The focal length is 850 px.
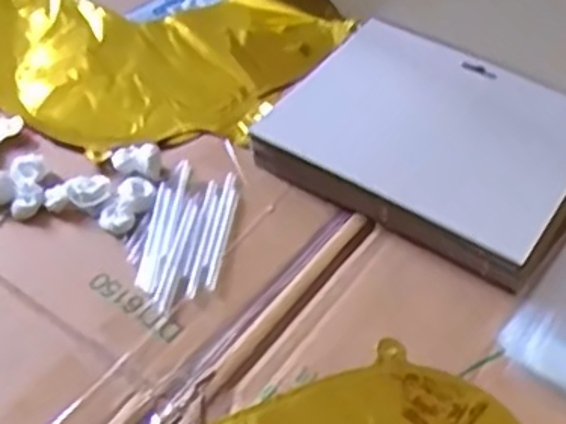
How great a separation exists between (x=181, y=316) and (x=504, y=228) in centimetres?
30.6

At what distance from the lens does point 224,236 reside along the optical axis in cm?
52.1

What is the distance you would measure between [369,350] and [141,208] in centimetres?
16.7

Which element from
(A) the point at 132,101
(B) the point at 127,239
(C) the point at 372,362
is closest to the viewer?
(C) the point at 372,362

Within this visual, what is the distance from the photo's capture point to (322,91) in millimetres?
599

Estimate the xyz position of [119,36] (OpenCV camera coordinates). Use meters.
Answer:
(-0.127, -0.137, 0.666)

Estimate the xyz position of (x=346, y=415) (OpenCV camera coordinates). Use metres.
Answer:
(0.033, 0.105, 0.444)

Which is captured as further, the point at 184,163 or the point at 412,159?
the point at 412,159

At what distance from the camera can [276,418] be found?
0.443 metres

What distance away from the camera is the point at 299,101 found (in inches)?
23.30

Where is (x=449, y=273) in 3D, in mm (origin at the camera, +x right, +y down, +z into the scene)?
(100, 37, 511)

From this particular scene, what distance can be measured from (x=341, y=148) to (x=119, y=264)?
19.8 cm

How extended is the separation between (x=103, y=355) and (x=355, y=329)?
0.457 feet

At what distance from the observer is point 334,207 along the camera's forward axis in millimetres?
555

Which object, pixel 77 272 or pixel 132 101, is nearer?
pixel 77 272

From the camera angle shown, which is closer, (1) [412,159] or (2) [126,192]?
(2) [126,192]

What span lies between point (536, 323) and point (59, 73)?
1.244ft

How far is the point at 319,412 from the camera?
446 mm

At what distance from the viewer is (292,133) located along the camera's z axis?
59.2 centimetres

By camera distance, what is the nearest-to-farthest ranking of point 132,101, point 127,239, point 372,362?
point 372,362, point 127,239, point 132,101

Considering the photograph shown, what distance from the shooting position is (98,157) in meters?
0.563

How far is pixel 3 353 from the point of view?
467mm

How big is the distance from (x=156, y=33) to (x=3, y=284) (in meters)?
0.257
